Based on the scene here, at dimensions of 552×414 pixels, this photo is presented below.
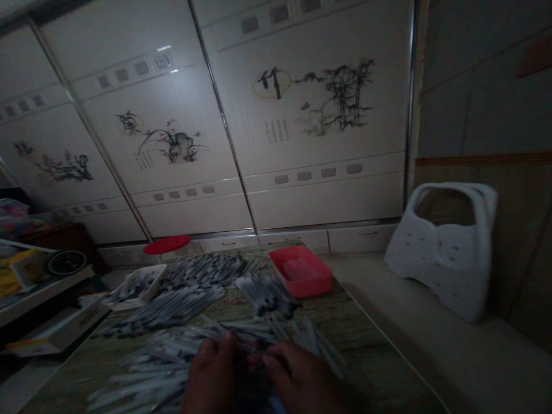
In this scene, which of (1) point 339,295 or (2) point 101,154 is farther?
(2) point 101,154

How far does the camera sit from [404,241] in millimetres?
1150

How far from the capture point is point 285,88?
1.05m

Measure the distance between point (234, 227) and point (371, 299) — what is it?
3.376ft

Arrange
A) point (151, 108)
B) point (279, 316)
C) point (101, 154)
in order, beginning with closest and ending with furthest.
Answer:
point (279, 316) → point (151, 108) → point (101, 154)

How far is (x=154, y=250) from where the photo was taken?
1120mm

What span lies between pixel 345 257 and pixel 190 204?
1340mm

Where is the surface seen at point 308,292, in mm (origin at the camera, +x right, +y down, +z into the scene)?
(81, 293, 480)

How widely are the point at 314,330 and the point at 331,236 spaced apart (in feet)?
3.64

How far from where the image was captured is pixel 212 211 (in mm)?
1442

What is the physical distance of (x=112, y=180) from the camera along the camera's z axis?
1.40 metres

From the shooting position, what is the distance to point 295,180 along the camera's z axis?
1.27 m

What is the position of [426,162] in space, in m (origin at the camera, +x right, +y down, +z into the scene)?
(0.790, -0.314, 1.132)

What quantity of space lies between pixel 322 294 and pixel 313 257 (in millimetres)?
141

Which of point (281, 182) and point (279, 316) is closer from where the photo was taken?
point (279, 316)

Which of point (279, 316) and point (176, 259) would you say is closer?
point (279, 316)

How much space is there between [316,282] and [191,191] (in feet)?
4.20

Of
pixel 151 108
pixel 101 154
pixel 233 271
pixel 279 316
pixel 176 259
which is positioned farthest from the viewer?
pixel 101 154

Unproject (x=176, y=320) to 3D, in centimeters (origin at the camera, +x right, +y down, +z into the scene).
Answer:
(-25.4, 38.6, 42.4)

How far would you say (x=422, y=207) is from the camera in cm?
111.5

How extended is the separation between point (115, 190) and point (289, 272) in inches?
68.94

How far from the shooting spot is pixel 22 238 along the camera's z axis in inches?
48.21

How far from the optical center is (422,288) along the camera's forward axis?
114.2cm
